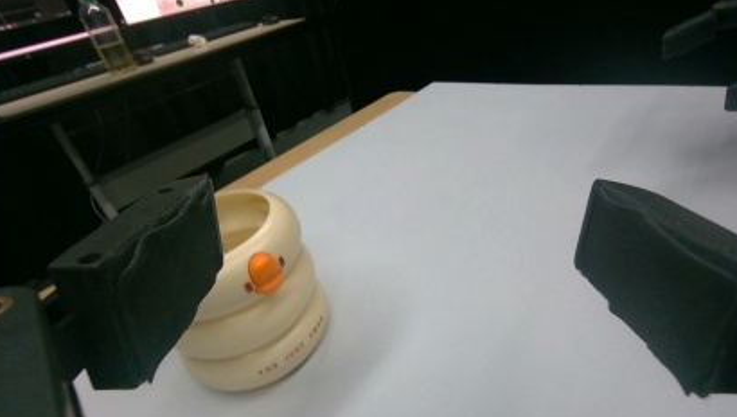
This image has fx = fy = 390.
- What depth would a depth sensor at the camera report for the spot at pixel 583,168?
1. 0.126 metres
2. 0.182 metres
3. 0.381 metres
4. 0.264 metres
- 3
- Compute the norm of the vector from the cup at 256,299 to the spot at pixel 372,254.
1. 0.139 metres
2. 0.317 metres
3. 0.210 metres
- 1
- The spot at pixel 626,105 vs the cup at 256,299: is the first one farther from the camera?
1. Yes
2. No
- 1
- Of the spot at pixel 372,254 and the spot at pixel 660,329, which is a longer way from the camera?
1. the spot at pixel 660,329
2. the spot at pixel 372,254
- 2
